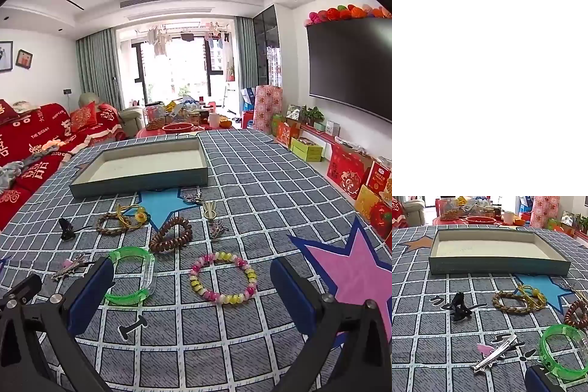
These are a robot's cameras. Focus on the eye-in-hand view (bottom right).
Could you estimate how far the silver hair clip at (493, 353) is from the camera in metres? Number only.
0.178
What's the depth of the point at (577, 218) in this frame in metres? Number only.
2.297
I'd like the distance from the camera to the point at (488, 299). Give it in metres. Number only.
0.263
